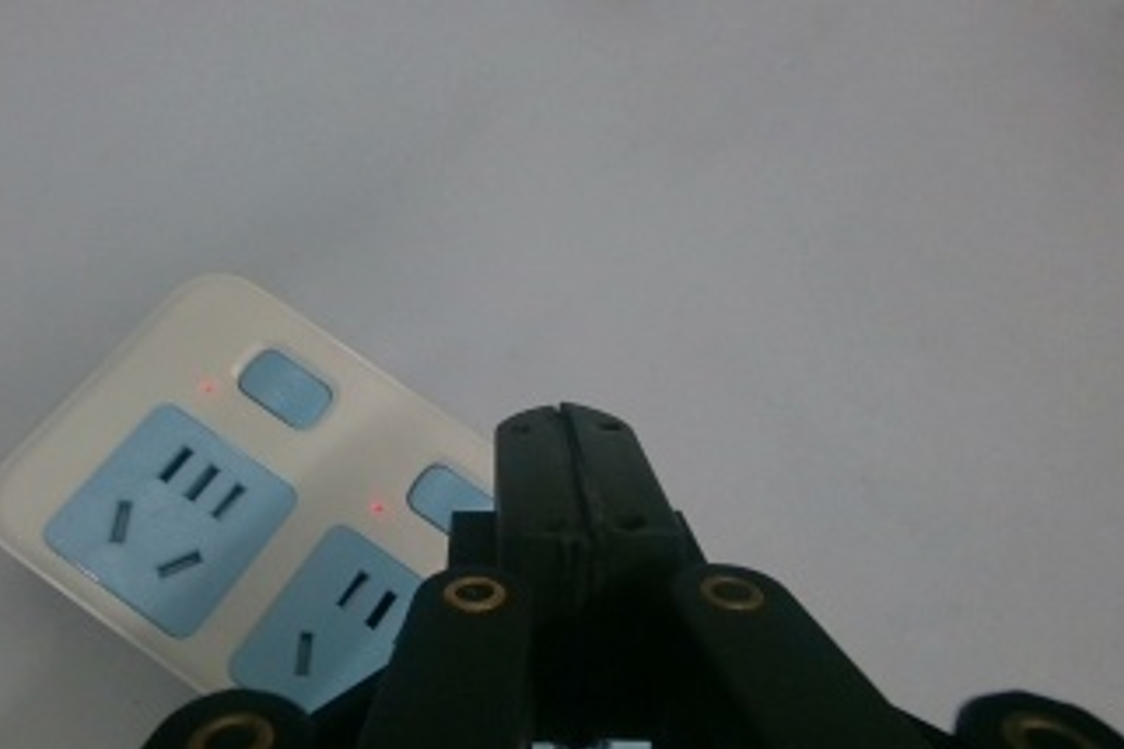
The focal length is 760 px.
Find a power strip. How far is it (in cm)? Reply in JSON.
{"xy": [232, 495], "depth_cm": 14.6}
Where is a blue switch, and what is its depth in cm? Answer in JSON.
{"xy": [281, 386], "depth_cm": 15.6}
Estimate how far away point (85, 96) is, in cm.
20.5
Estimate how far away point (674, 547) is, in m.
0.077
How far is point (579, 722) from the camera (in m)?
0.080
